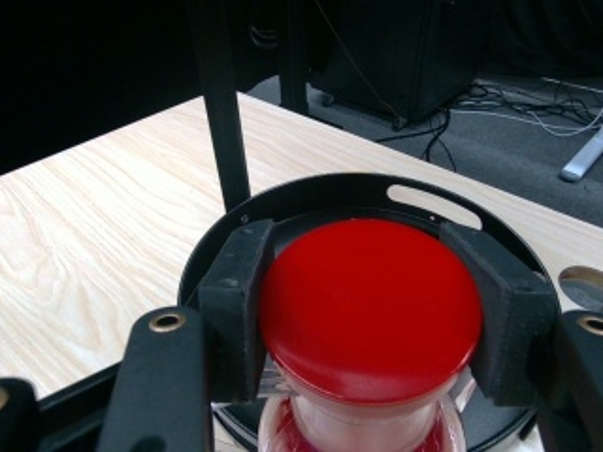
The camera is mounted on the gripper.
Which object, the spot at [345, 266] or the spot at [121, 149], has more distance to the camera? Tell me briefly.
The spot at [121, 149] is deeper.
Is the spot at [264, 89] farther from the camera than the spot at [170, 226], or is it the other way around? Tell me briefly.
Looks like the spot at [264, 89].
Find the real distance, not the image one, between the spot at [185, 121] and the spot at [345, 266]. Tell me briefly.
~0.520 m
Quick one: depth of the spot at [556, 74]? Tell me briefly.
Estimated at 1.881 m.
What depth would a depth sensor at the camera report for the spot at [600, 136]? Tell me briefly.
I'd estimate 1.614 m.
How much distance lies between the spot at [264, 89] and the spot at [556, 74], point to point? Tell me briefly.
They're about 1.396 m apart.
